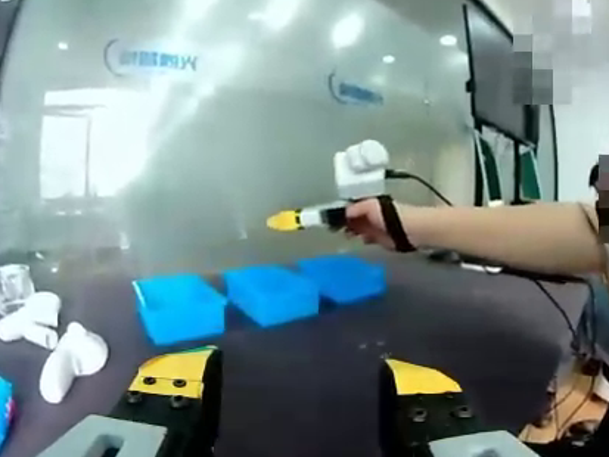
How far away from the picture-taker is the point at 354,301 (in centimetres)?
60.9

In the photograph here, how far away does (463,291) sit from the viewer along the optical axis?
644 mm

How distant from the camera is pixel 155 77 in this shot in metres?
0.629

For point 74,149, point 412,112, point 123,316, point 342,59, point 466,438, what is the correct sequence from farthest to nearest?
point 412,112, point 342,59, point 74,149, point 123,316, point 466,438

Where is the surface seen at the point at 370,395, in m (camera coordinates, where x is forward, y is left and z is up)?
(0.302, -0.073, -0.183)

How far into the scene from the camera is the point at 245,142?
2.519 ft

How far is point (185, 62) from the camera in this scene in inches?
26.00

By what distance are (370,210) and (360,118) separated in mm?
636

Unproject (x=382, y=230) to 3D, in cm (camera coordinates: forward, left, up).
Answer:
(41.9, -10.7, -0.3)

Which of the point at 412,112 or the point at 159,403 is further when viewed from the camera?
the point at 412,112

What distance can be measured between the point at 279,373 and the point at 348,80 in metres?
0.876

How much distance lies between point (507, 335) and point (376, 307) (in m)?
0.260

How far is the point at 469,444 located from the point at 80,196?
759 millimetres

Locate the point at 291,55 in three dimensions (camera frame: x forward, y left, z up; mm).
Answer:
(805, 38, 499)

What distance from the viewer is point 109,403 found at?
0.250 meters

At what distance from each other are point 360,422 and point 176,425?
10.07 inches

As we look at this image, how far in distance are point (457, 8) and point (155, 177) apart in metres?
1.732

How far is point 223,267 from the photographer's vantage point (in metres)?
0.769

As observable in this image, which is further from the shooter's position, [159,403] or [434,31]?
[434,31]

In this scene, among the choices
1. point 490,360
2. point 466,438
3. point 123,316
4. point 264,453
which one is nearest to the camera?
point 466,438

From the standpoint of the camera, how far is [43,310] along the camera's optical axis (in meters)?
0.348

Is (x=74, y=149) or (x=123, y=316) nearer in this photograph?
(x=123, y=316)

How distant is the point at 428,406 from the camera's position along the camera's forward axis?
0.247ft
